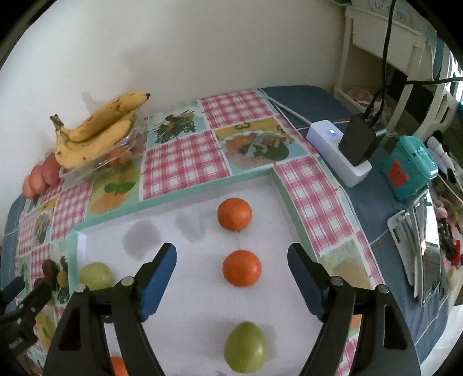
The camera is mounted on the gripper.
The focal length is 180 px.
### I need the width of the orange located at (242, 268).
3.4 centimetres.

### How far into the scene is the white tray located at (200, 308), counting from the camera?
15.2 centimetres.

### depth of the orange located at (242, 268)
14.2 centimetres.

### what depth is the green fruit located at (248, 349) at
10.5 centimetres.

